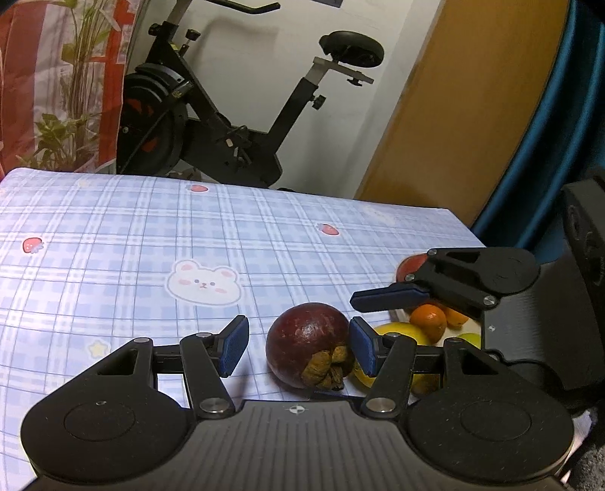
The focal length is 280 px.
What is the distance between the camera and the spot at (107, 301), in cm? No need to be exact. About 18 centimetres.
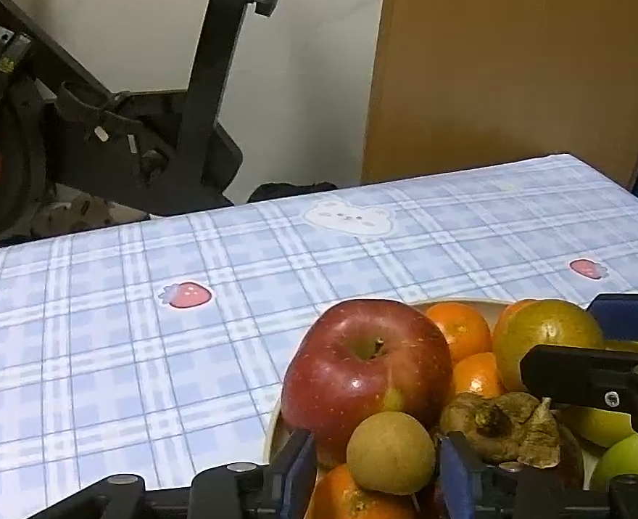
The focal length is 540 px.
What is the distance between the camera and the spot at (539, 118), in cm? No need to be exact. About 52 centimetres.
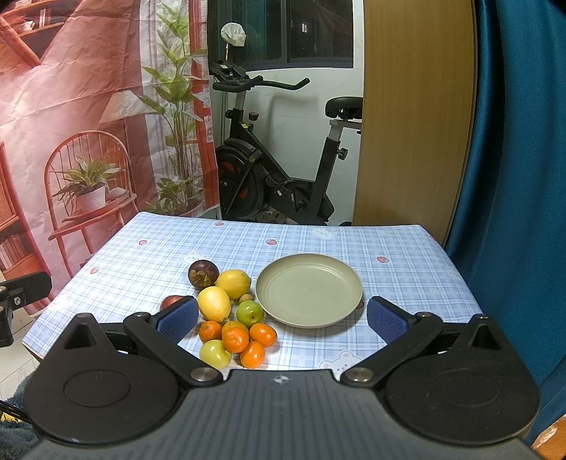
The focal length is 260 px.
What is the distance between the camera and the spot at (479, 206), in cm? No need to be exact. About 54 centimetres.
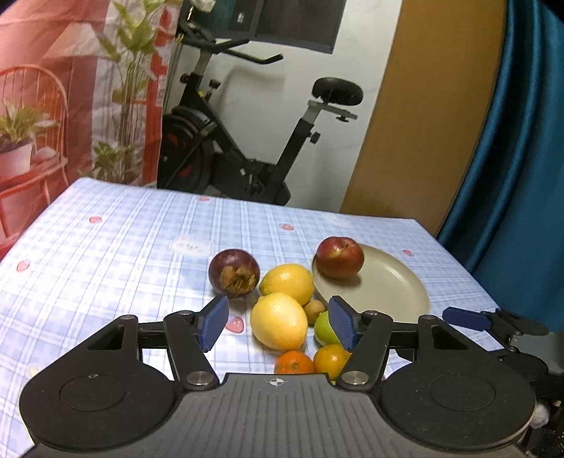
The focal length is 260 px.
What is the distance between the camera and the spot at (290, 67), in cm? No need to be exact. About 110 centimetres.
